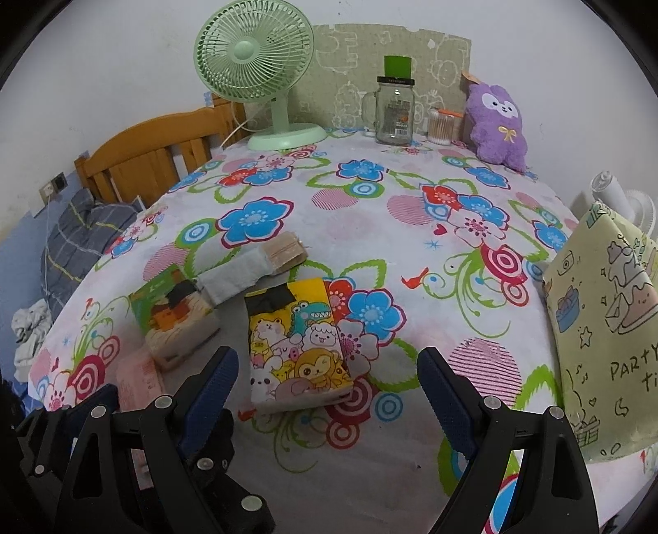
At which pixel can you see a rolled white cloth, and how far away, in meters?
(251, 270), 0.178 meters

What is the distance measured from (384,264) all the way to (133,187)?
3.287 ft

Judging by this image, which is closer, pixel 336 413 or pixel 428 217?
pixel 336 413

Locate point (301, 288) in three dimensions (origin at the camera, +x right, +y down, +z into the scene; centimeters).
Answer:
(-1.5, 0.4, 15.1)

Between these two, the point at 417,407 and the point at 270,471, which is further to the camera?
the point at 417,407

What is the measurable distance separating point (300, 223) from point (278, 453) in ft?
0.659

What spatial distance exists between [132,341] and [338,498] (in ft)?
0.605

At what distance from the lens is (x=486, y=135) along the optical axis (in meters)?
0.363

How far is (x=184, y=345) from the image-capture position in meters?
0.140

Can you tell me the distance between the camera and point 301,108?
0.519m

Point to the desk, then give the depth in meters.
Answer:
(411,255), 0.205 meters

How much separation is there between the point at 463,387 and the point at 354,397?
0.067 m

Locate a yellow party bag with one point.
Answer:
[608, 328]

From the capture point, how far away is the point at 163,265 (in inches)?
8.52

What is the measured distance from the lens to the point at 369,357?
14.5cm

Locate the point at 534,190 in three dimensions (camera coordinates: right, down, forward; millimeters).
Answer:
(368, -162, 315)

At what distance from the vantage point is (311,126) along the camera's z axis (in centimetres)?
48.1

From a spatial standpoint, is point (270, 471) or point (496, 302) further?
point (496, 302)

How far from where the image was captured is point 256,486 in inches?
3.71

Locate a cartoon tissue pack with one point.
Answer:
(296, 345)

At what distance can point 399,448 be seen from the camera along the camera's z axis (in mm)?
106
